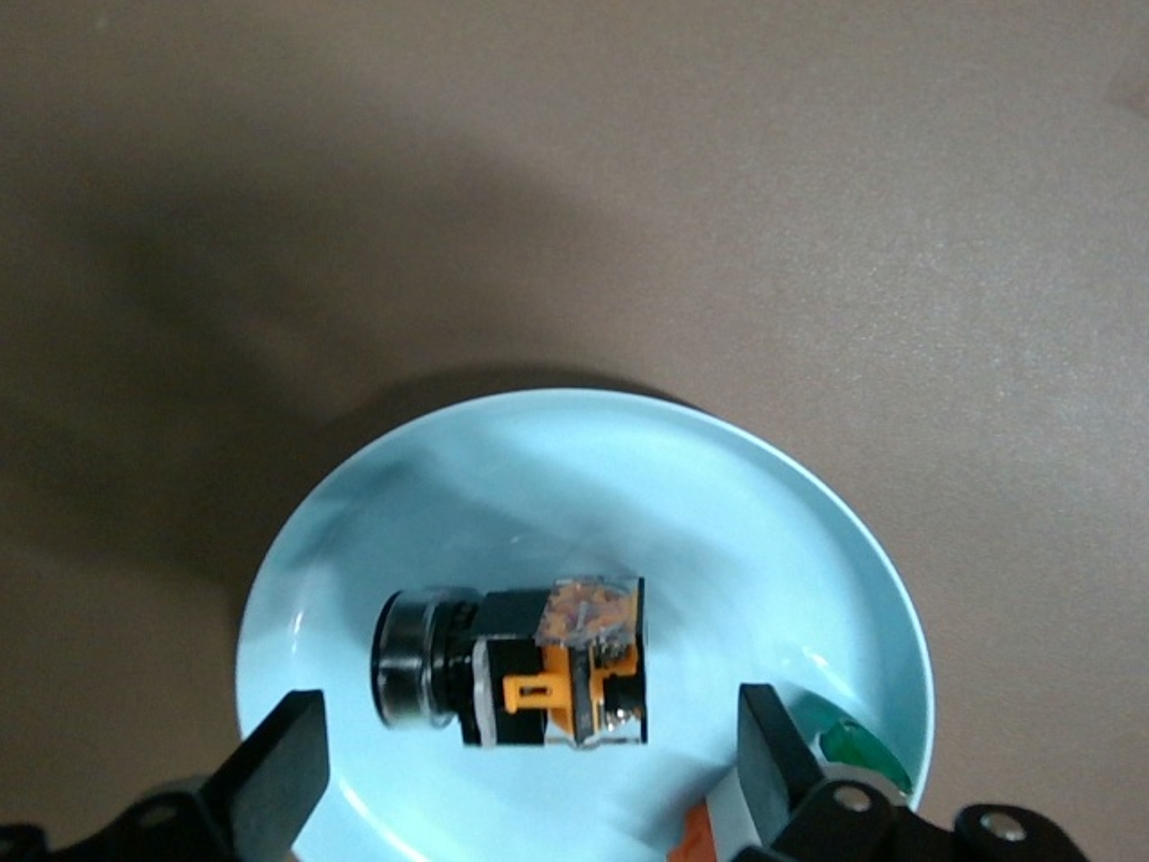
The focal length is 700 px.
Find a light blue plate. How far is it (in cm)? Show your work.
Position in the image: (525, 489)
Edges: (243, 625), (918, 625)
Span in pixels = 918 − 243 = 675 px
Physical span ≈ 17.6 cm
Depth = focal length × physical span / span in pixels = 700 × 17.6 / 675 = 18.3 cm
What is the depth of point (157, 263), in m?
0.18
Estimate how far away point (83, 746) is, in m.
0.22
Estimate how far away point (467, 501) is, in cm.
18.8
